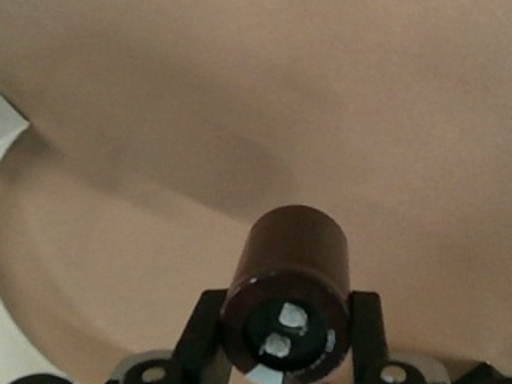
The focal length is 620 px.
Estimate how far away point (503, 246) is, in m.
0.209
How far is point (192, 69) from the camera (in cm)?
19.3
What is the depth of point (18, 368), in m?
0.235
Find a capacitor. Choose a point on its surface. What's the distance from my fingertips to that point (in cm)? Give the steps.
Where the fingertips would meet: at (288, 350), depth ~ 16.4 cm
Capacitor: at (286, 292), depth ~ 14.2 cm
Forward = object depth - fingertip depth = 14.2 - 16.4 = -2.2 cm
Right of the fingertips ~ 0.1 cm
Down from the fingertips ~ -2.2 cm
Distance = sqrt(forward**2 + right**2 + down**2) = sqrt((-2.2)**2 + 0.1**2 + (-2.2)**2) = 3.1 cm
